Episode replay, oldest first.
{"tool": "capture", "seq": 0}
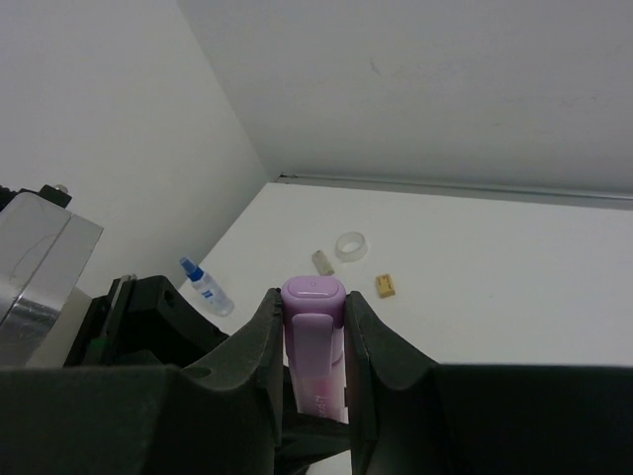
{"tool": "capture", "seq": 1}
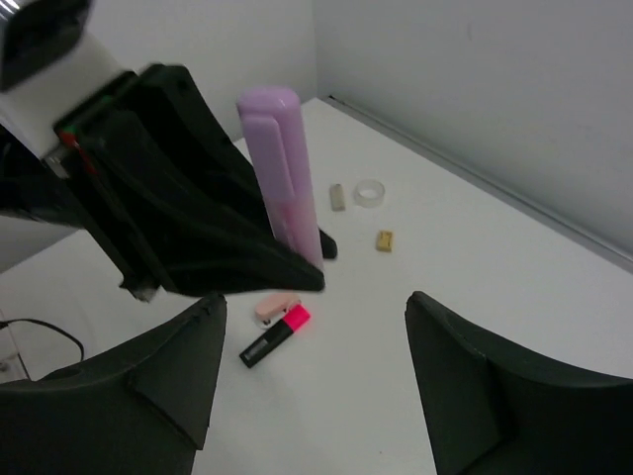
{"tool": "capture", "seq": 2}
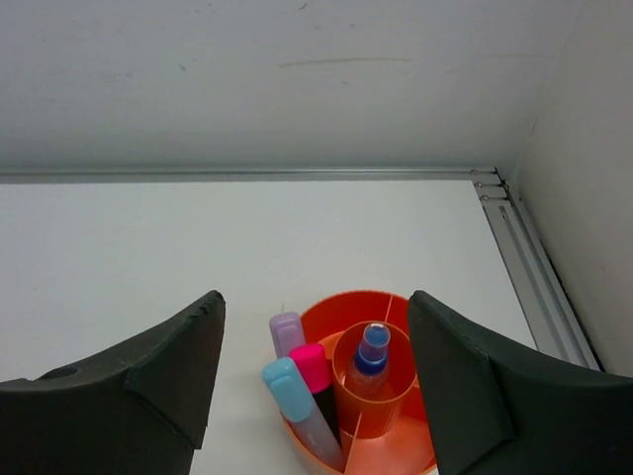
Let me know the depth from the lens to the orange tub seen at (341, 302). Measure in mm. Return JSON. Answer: {"answer_mm": 343}
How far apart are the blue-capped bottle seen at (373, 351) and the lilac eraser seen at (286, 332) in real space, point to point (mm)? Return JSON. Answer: {"answer_mm": 66}
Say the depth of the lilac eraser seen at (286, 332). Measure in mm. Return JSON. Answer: {"answer_mm": 279}
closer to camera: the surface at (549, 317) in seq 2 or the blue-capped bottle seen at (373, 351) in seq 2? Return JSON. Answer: {"answer": "blue-capped bottle seen at (373, 351) in seq 2"}
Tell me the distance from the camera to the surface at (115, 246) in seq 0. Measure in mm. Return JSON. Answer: {"answer_mm": 717}
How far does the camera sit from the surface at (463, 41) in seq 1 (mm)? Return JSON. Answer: {"answer_mm": 632}
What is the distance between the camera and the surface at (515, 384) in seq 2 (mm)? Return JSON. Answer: {"answer_mm": 68}
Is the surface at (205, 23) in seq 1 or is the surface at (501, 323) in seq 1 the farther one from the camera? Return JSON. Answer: {"answer": "surface at (205, 23) in seq 1"}
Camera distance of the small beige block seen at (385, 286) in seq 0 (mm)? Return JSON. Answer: {"answer_mm": 561}
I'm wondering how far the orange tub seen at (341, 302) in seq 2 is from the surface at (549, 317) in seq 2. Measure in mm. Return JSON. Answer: {"answer_mm": 269}
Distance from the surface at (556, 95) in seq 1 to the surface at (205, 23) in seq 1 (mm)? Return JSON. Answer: {"answer_mm": 603}
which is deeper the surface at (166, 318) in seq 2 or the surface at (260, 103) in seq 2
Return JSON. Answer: {"answer": "surface at (260, 103) in seq 2"}
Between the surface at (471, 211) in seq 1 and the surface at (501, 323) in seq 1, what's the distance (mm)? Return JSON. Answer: {"answer_mm": 201}
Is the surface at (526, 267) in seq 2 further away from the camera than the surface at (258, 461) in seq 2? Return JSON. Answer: {"answer": true}
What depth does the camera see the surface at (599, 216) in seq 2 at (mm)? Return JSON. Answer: {"answer_mm": 450}
